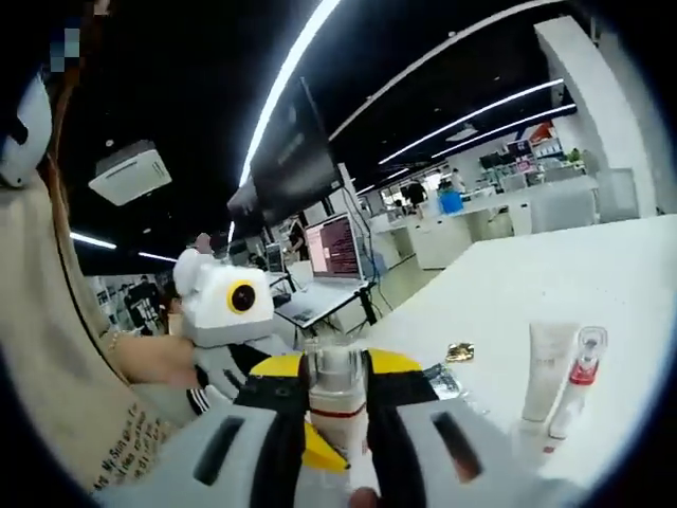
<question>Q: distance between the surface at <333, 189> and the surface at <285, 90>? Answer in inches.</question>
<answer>It's about 71.4 inches.</answer>
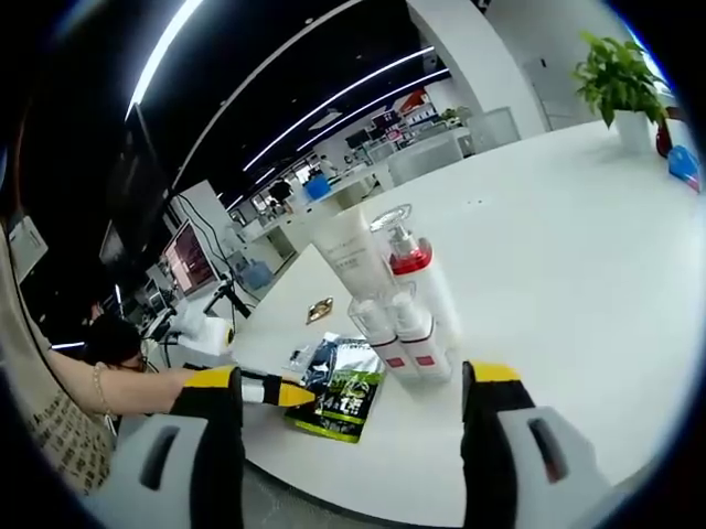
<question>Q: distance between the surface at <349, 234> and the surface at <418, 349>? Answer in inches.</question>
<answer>It's about 4.6 inches.</answer>
